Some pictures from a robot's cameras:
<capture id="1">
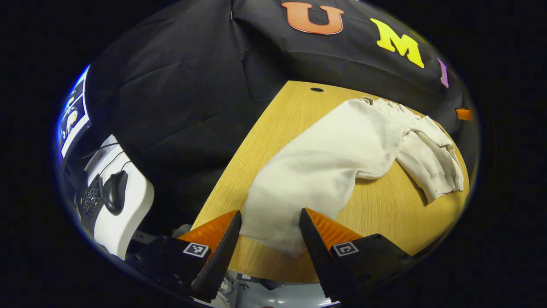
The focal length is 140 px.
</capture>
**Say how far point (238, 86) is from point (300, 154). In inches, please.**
Around 24.0 in.

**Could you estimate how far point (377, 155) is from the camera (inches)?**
Its depth is about 7.5 in.

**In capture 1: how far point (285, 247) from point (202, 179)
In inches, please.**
It comes to 30.8 in.

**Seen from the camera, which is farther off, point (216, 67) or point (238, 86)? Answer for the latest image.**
Point (238, 86), by depth.

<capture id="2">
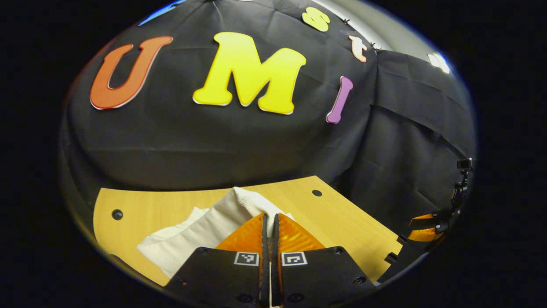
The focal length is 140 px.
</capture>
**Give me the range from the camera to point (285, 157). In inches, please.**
23.8 in.

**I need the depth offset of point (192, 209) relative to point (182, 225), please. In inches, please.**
That's about 3.2 in.

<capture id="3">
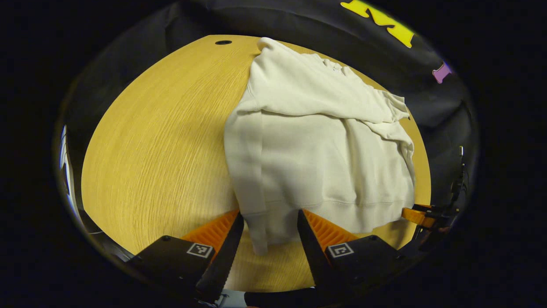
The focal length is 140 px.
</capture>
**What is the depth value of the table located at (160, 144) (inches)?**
Somewhere near 5.3 in.

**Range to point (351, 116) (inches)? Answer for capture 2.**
About 28.1 in.

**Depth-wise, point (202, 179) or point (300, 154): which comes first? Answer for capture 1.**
Should be point (300, 154).

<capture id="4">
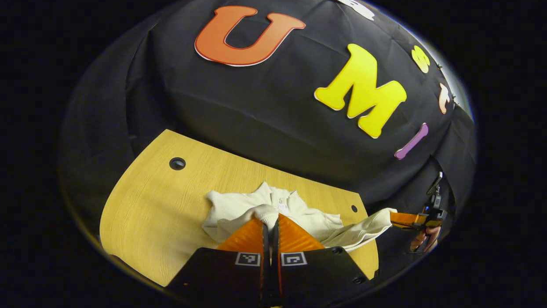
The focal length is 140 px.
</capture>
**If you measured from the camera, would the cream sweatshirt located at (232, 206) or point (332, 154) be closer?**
The cream sweatshirt located at (232, 206) is closest.

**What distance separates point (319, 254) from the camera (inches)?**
It's 2.4 in away.

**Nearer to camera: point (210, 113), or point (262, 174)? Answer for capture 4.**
The nearer one is point (210, 113).

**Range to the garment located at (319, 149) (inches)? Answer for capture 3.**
6.7 in from the camera.

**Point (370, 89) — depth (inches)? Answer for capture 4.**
Around 13.1 in.

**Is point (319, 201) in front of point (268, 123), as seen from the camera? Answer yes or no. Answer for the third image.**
yes

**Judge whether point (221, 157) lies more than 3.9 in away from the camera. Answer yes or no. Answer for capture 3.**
yes

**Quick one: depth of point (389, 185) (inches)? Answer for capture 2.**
About 27.8 in.

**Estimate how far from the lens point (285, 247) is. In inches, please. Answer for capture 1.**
Depth: 4.3 in.

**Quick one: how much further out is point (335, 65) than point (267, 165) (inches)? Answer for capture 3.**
Around 6.6 in deeper.

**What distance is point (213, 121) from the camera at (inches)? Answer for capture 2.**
Somewhere near 15.2 in.

